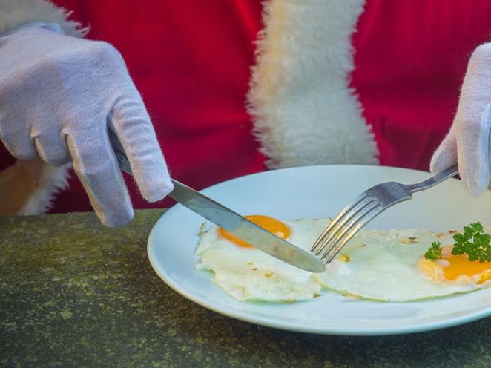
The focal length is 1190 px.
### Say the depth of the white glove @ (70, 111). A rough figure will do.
~76 cm

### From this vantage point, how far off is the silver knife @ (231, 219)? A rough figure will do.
~74 cm

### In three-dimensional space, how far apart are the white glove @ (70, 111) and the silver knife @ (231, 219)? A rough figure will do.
~13 cm

